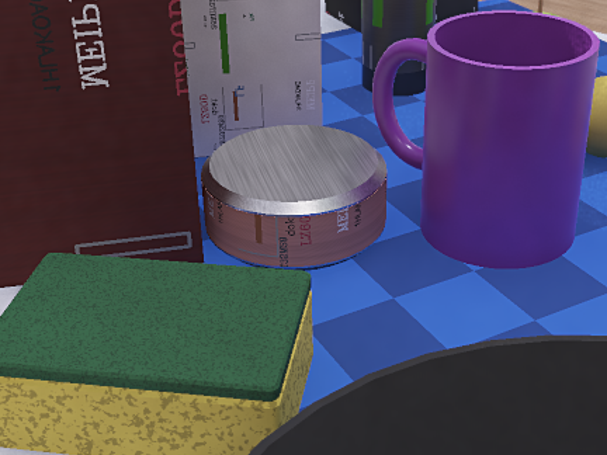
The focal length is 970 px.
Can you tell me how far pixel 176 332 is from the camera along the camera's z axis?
0.33 metres

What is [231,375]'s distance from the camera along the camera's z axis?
1.004 feet

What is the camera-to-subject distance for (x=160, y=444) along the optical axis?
1.051ft

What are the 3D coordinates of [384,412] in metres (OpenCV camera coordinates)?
(0.024, 0.056, 0.294)

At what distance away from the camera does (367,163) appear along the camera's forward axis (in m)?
0.44

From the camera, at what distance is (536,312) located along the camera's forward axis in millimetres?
395

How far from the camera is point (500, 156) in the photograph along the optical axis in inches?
15.57

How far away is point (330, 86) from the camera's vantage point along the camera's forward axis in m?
0.60

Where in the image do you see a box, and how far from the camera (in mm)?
(62,56), 373 mm

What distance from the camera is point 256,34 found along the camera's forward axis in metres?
0.49
